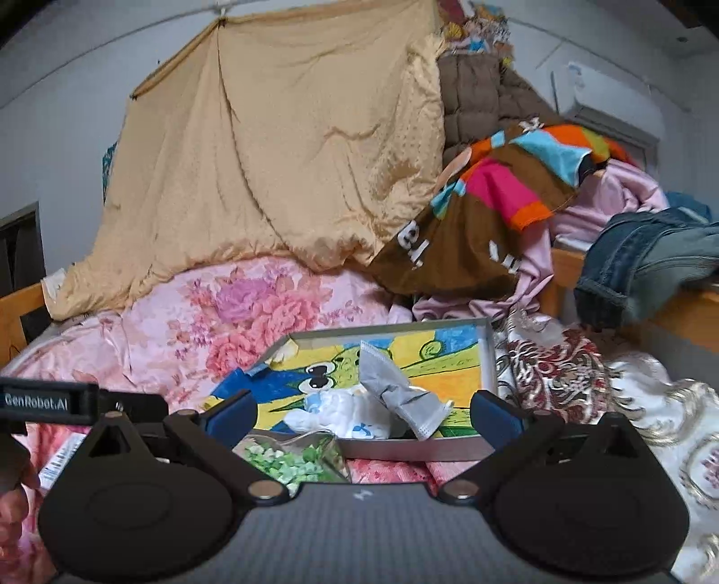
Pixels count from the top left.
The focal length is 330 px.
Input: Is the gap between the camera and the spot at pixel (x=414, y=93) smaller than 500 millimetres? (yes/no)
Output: No
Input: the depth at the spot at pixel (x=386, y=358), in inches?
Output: Roughly 13.7 inches
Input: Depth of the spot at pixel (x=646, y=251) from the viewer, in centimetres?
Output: Roughly 26.6 centimetres
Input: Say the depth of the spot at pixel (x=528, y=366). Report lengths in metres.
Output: Roughly 0.343 metres
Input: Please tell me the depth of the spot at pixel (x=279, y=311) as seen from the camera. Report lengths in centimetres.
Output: Roughly 69.0 centimetres
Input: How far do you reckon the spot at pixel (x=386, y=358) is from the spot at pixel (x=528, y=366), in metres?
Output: Roughly 0.164 metres
